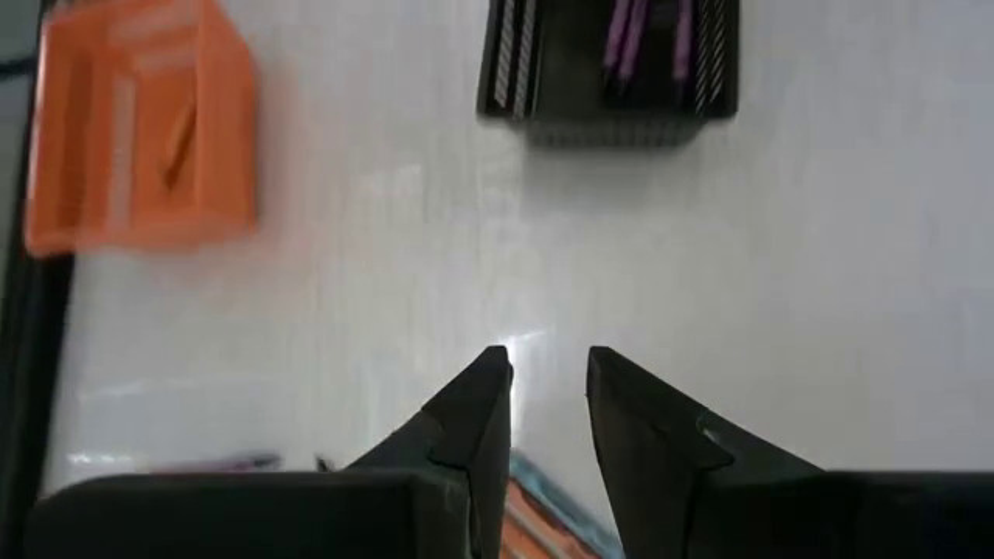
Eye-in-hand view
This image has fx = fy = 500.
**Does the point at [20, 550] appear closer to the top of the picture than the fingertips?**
No.

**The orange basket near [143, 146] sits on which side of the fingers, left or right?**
Left, that's it.

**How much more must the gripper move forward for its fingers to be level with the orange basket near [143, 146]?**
About 0.253 m.

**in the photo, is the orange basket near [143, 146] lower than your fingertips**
No.

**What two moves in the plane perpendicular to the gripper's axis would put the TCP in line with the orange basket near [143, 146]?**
Move the gripper 0.255 m to the left and 0.028 m up.

